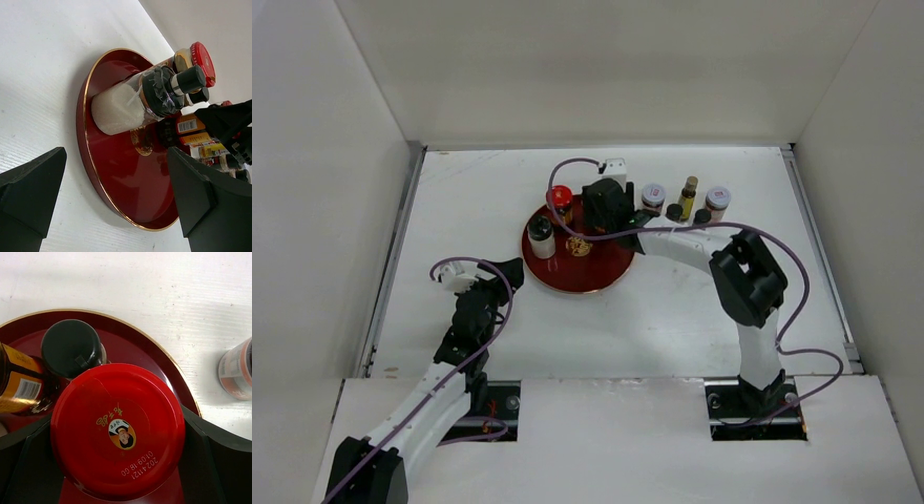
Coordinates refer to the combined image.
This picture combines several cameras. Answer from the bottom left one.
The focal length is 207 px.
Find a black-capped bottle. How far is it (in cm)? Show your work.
Position in the image: (72, 347)
Edge pixels: (43, 360), (98, 334)
Apparent size = √((98 − 43)² + (360 − 334)²) = 61 px
Actual size ≈ 4.0 cm
Depth = focal length × actual size ÷ apparent size = 207 × 4.0 ÷ 61 = 13.6 cm
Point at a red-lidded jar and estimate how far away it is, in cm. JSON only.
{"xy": [117, 430], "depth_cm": 9.6}
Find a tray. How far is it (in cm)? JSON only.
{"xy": [170, 373], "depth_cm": 22.8}
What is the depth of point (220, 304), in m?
0.252
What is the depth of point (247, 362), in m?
0.172
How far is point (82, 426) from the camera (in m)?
0.097
